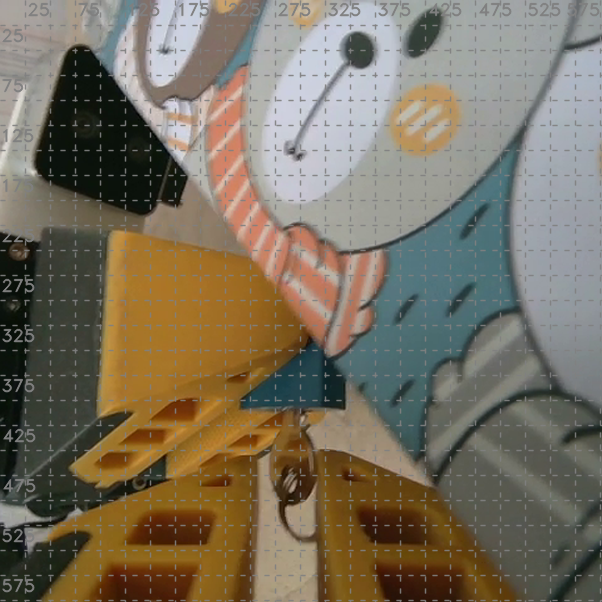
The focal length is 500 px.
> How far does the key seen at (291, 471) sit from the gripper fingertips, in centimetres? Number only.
0.6
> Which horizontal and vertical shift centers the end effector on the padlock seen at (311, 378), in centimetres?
0.4 right, 1.9 up
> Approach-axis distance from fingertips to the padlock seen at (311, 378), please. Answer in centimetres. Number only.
0.5
